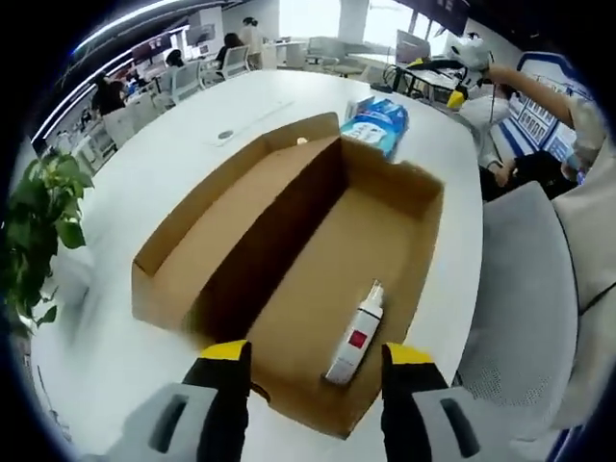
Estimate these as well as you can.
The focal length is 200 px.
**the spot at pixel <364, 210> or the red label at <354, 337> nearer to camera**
The red label at <354, 337>

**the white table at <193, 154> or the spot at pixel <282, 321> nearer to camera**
The spot at pixel <282, 321>

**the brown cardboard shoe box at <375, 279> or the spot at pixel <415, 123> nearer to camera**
The brown cardboard shoe box at <375, 279>

